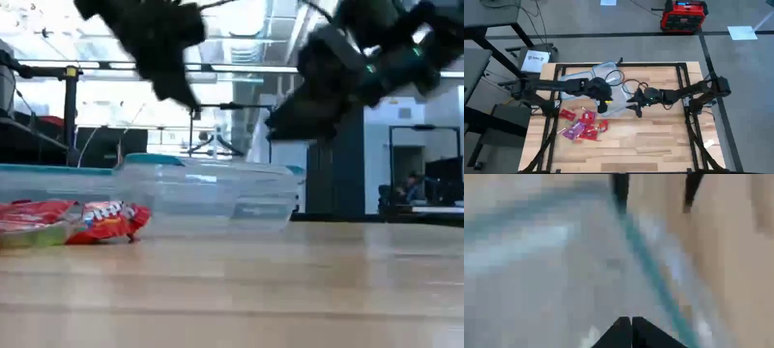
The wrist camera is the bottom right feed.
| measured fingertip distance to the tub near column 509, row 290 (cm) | 16.7 |
